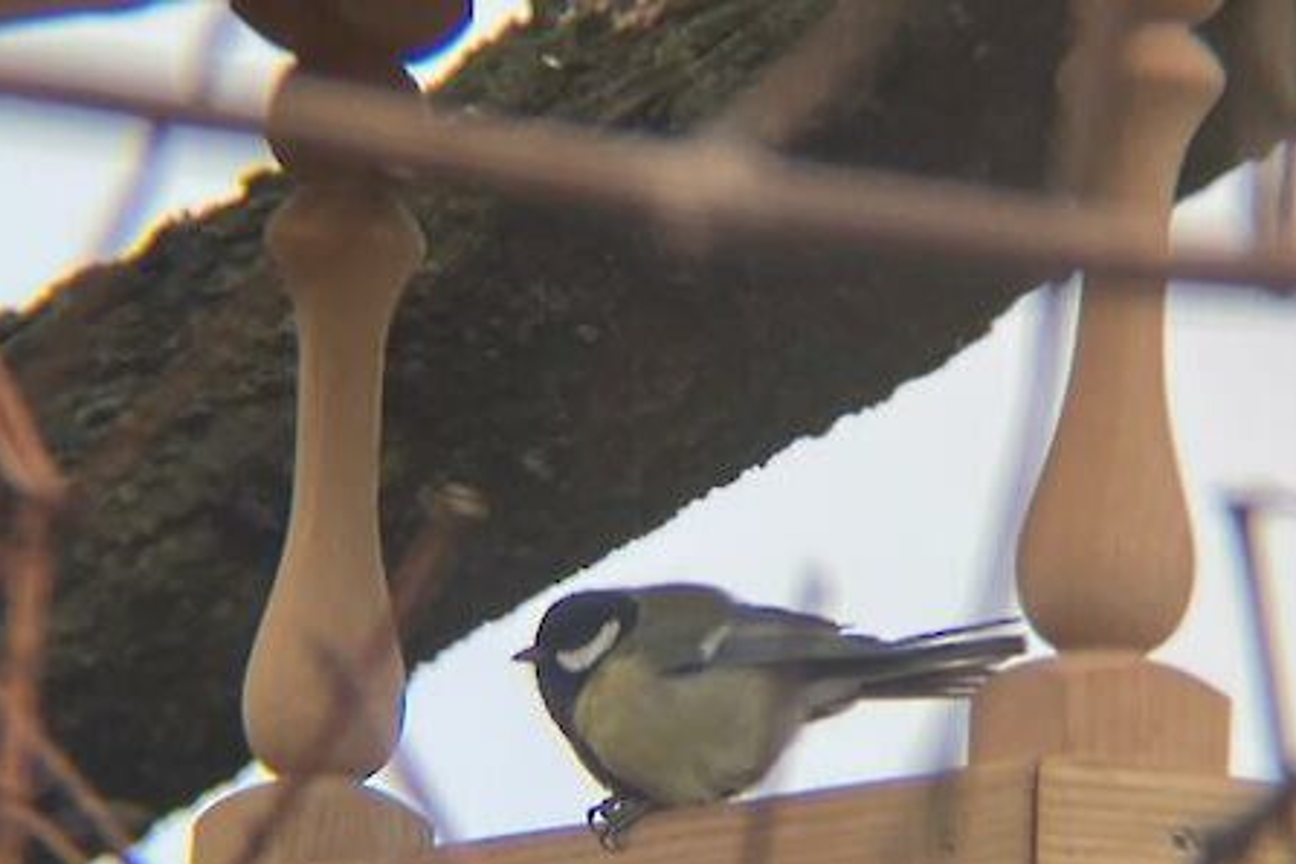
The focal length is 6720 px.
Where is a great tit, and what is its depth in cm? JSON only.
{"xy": [720, 685], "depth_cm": 200.7}
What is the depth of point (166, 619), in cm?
228.8
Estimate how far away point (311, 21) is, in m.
1.946
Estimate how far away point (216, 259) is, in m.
2.326
